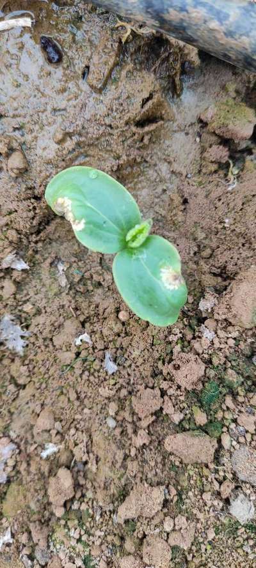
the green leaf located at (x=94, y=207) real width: 24 mm
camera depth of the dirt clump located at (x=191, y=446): 177 mm
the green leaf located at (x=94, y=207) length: 36 mm
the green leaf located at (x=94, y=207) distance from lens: 152 mm
